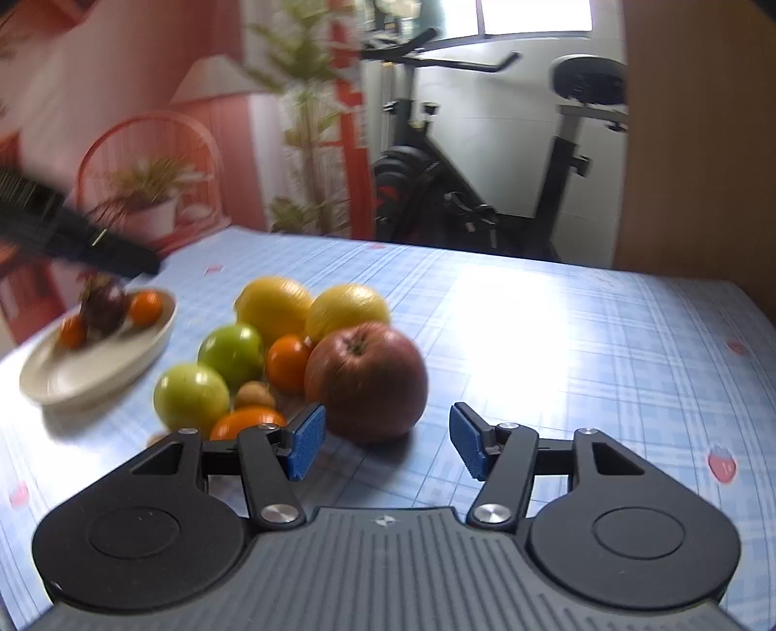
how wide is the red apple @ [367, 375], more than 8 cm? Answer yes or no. no
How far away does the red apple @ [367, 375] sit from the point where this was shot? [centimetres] Approximately 17.1 cm.
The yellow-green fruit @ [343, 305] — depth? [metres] I'd say 0.232 m.
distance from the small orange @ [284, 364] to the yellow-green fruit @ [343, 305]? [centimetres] Close to 5.3 cm.
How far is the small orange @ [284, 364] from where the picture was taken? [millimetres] It's about 221 mm away.
